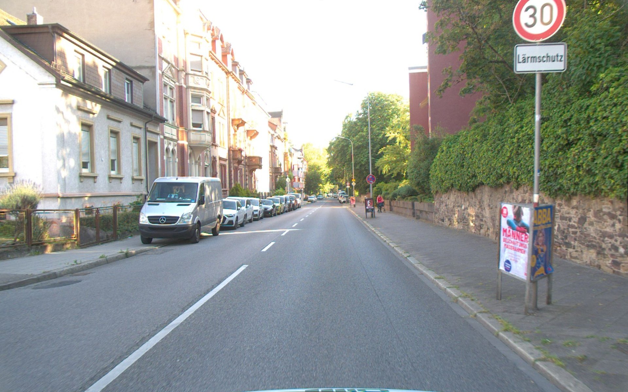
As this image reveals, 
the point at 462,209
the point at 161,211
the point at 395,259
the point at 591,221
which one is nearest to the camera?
the point at 591,221

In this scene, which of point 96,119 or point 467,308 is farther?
point 96,119

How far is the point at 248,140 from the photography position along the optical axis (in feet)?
209

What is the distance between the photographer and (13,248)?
14178 mm

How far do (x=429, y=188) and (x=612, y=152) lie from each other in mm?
19448

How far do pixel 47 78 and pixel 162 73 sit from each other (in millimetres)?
13396

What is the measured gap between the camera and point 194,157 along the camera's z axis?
38.5m

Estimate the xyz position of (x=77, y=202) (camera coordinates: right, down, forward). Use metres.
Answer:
(-9.73, 0.36, 21.28)

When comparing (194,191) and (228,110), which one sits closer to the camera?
(194,191)

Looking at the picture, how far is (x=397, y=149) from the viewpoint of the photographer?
242 feet

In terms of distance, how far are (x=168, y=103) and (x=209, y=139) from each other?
5509 millimetres

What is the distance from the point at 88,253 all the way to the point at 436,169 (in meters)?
14.2

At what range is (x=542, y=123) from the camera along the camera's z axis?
10828 mm

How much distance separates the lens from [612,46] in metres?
9.14

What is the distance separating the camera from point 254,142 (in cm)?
6994

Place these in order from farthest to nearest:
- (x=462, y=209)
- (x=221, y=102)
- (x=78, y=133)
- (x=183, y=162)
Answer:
1. (x=221, y=102)
2. (x=183, y=162)
3. (x=78, y=133)
4. (x=462, y=209)

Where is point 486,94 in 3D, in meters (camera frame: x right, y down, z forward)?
(5.51, -3.09, 17.39)

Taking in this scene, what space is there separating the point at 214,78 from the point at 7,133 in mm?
28078

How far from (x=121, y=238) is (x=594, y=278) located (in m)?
16.5

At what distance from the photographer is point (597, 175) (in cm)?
890

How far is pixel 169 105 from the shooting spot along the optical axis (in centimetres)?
3378

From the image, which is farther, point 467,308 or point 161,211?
point 161,211

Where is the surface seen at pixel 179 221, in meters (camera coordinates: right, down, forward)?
(-4.72, 0.95, 17.87)
